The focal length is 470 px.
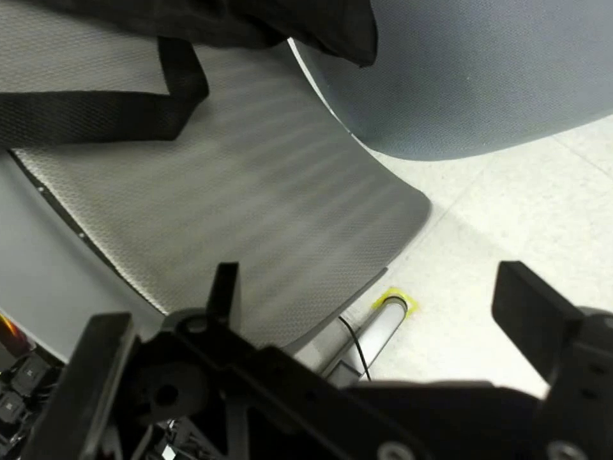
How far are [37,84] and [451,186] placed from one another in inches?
39.52

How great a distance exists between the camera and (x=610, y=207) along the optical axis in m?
1.036

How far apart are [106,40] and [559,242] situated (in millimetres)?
1081

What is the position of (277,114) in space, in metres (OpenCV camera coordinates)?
(-0.022, -0.085, 0.346)

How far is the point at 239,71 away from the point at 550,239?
970mm

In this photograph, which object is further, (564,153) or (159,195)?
(564,153)

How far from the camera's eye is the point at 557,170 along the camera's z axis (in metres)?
1.042

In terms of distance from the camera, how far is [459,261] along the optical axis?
1.165m

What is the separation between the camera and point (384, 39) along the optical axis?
0.448m

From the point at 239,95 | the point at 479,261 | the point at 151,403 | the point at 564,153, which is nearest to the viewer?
the point at 151,403

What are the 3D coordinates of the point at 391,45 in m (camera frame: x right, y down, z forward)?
(0.080, -0.175, 0.449)

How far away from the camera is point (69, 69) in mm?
241

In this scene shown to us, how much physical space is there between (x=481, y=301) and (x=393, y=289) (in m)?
0.213

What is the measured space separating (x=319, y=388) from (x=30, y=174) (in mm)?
180

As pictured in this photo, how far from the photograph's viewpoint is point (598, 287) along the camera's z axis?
1.097 meters

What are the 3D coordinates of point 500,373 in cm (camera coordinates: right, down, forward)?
(49.5, 36.7, 122.1)

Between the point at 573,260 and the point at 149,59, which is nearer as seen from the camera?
the point at 149,59

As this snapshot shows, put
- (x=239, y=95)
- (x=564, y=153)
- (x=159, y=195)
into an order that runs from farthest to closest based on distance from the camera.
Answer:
(x=564, y=153)
(x=239, y=95)
(x=159, y=195)

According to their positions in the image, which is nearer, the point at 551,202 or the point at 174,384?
the point at 174,384

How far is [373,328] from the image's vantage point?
1.202 m

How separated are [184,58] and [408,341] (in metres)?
1.117

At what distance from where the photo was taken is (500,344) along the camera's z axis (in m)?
1.198

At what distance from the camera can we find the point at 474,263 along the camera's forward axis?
45.51 inches
